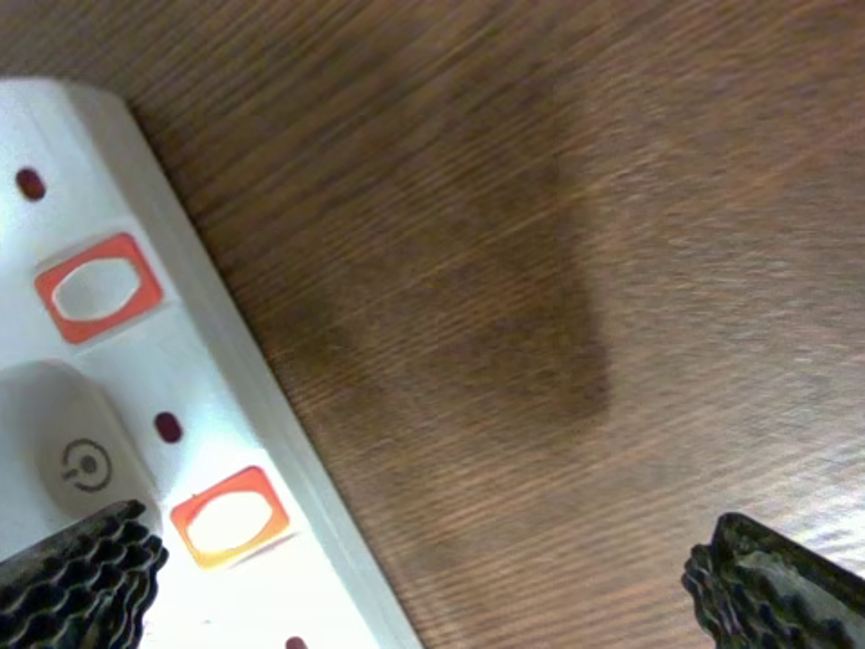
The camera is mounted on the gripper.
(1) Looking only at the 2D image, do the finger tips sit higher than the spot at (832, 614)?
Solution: Yes.
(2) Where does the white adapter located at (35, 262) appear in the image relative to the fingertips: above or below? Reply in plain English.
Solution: In the image, the white adapter located at (35, 262) is above the fingertips.
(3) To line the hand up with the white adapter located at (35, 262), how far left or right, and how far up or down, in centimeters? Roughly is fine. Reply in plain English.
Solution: Move the gripper 8cm to the left and 3cm up.
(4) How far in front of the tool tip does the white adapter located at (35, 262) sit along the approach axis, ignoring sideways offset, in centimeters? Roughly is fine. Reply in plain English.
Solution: Roughly 4cm.
